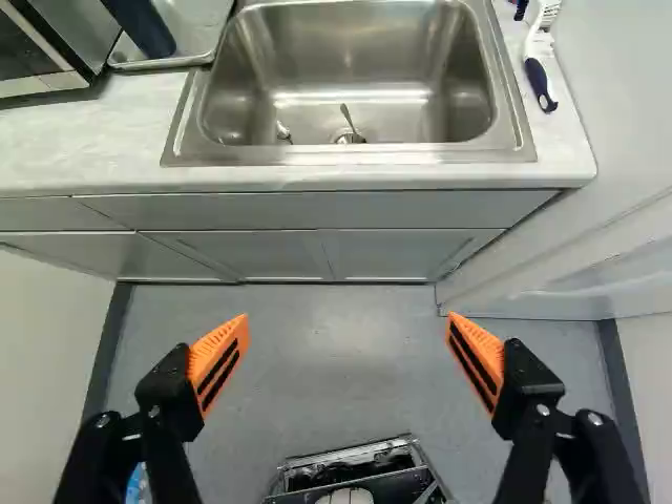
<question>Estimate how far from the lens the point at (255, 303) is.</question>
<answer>1165 mm.</answer>
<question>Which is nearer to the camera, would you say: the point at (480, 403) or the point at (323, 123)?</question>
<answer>The point at (323, 123).</answer>
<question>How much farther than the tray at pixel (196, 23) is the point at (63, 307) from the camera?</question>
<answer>422 mm.</answer>
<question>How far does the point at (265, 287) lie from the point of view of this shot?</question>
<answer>1186 mm.</answer>
